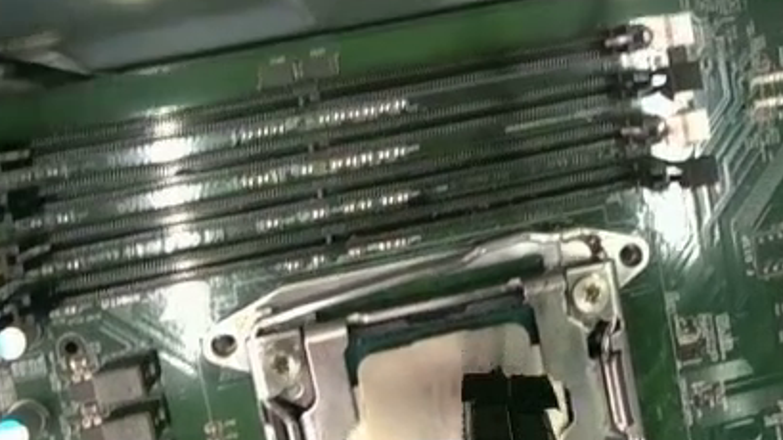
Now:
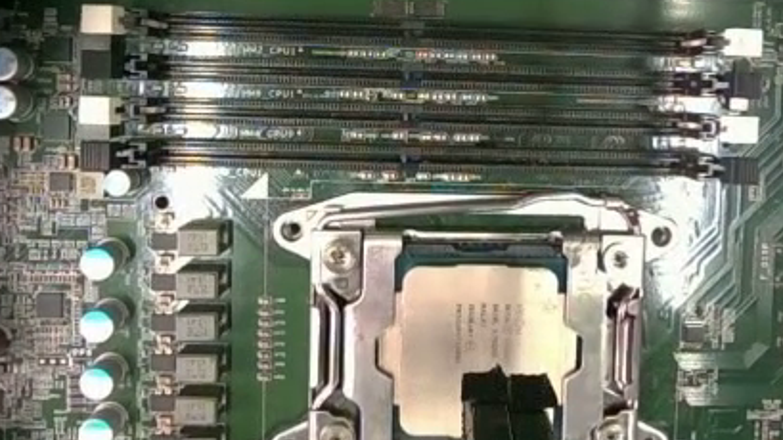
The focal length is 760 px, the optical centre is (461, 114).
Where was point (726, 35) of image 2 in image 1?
[652, 25]
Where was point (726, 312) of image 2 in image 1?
[719, 319]
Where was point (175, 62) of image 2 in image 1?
[47, 191]
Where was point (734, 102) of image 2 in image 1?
[676, 96]
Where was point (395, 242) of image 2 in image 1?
[340, 332]
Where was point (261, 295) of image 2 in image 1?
[206, 423]
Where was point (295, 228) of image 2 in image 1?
[228, 340]
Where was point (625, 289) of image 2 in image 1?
[603, 324]
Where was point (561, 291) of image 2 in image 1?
[535, 343]
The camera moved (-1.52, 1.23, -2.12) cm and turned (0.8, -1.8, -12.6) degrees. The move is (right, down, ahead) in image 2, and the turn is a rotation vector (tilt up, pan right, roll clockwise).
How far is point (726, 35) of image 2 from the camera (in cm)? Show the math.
Same point in image 1: (652, 25)
Lens distortion: small
Without the rotation = (652, 25) rotated by (-0.8, 1.8, 12.6) degrees = (691, 82)
Disparity in y = 82 − 35 = 47 px
Pixels from centre = 82 − 114 = -32 px
Depth = (focal length × move down − pixels from centre × move ahead) / disparity = (760 × 1.23 − (-32) × (-2.12)) / 47 = (934.8 − 67.84) / 47 = 866.96 / 47 = 18.4 cm
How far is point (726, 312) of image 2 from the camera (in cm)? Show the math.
Same point in image 1: (719, 319)
Lens distortion: small
Without the rotation = (719, 319) rotated by (-0.8, 1.8, 12.6) degrees = (694, 387)
Disparity in y = 387 − 312 = 75 px
Pixels from centre = 387 − 114 = 273 px
Depth = (focal length × move down − pixels from centre × move ahead) / disparity = (760 × 1.23 − 273 × (-2.12)) / 75 = (934.8 − (-578.76)) / 75 = 1513.56 / 75 = 20.2 cm
